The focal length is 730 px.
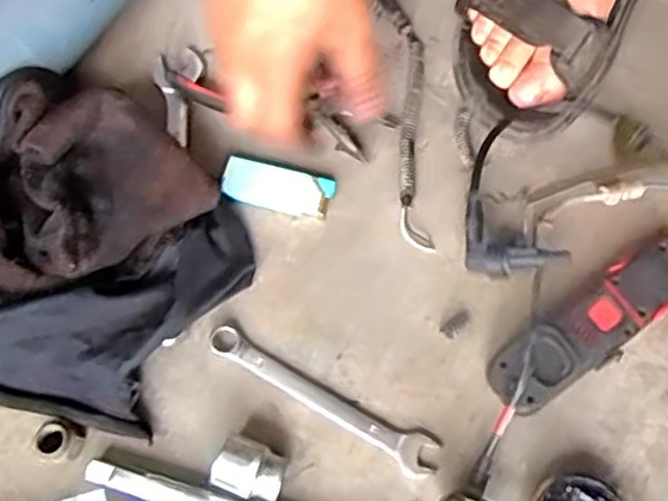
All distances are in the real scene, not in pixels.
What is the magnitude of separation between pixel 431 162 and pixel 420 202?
0.032m

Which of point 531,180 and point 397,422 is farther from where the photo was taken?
point 531,180

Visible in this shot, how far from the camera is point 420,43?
52.6 centimetres

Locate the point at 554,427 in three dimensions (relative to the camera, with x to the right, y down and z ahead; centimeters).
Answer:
(13.3, 10.5, 43.9)

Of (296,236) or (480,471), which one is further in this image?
(296,236)

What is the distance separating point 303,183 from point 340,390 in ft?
0.448

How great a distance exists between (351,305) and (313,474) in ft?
0.337

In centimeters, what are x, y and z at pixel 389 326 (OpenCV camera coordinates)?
(3.6, 4.8, 46.9)

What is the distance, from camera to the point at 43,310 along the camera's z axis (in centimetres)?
44.0

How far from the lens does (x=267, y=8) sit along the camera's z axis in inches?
14.28

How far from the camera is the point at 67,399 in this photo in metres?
0.448

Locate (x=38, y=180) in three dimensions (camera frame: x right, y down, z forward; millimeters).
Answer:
(-180, -44, 461)

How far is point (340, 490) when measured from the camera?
43.7 cm

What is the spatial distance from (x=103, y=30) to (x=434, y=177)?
255 millimetres

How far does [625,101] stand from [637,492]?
0.265 metres

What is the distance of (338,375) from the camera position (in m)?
0.459

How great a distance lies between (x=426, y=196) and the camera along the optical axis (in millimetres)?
493

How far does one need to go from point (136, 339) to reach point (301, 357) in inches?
3.87

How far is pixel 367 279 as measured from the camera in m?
0.479

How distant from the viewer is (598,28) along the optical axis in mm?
468

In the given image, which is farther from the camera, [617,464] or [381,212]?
[381,212]
